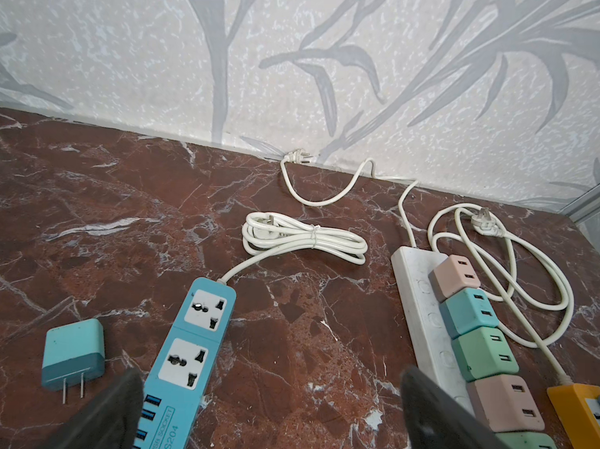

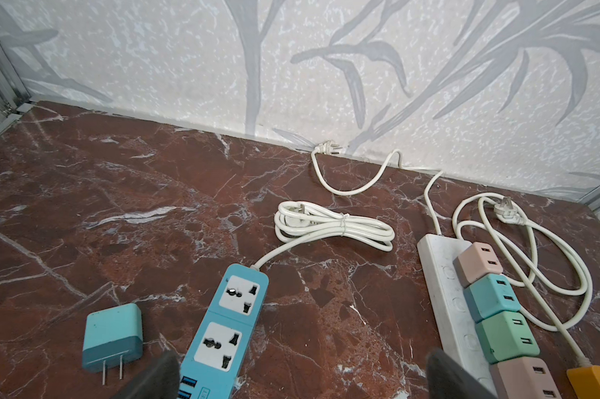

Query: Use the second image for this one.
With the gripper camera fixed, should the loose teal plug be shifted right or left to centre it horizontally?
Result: right
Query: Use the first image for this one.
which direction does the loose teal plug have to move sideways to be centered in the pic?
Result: right
